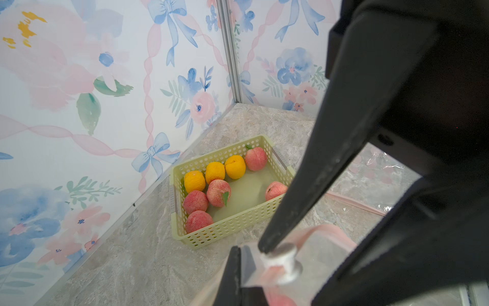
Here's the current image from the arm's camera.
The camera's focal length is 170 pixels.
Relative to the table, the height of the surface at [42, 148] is 9.2 in.
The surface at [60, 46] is 14.5 in above the table.
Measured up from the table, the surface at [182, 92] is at 6.6 in.
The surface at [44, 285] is 0.0 in above the table.
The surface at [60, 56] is 14.0 in above the table.
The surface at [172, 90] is 7.5 in above the table.
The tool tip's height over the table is 11.9 in.
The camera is 15.9 in above the table.
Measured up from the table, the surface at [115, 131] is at 7.3 in.
